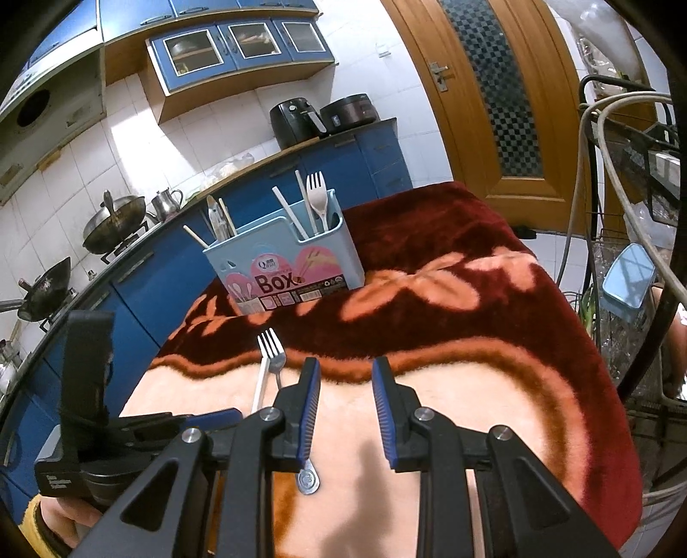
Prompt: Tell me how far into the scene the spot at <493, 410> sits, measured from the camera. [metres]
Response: approximately 0.132 m

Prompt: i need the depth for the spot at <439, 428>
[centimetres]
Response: approximately 7.0 cm

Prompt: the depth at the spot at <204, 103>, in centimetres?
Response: approximately 97.6 cm

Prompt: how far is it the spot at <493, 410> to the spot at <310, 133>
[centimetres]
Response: approximately 139.0 cm

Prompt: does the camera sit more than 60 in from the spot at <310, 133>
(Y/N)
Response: N

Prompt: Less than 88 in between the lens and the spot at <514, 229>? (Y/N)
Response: Y

